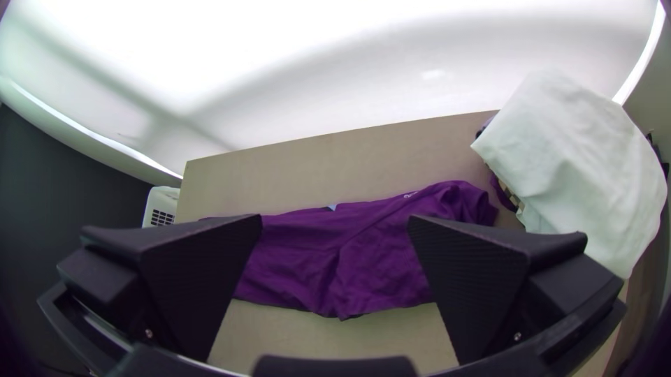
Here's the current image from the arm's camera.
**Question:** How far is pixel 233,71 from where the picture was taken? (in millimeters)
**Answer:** 440 millimeters

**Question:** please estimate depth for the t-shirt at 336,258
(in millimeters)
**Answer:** 351 millimeters

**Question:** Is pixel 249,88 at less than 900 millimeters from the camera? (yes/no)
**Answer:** yes

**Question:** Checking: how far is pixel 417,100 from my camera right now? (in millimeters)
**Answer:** 493 millimeters

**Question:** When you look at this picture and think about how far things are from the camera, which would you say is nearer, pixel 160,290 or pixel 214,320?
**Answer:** pixel 160,290

